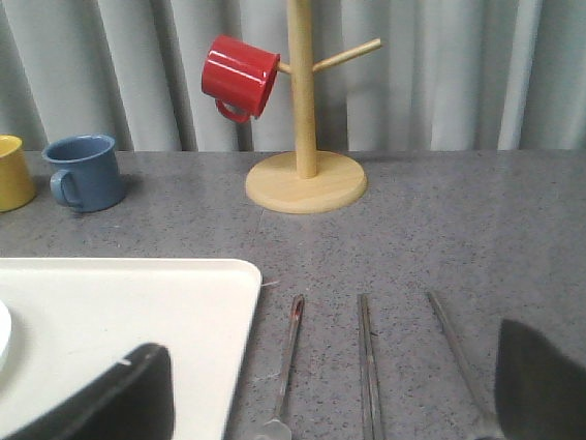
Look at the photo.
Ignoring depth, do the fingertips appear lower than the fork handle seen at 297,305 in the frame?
yes

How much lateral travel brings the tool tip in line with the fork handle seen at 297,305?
3.2 centimeters to the left

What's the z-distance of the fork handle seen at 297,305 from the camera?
44.3 centimeters

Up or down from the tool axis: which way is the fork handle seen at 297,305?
down

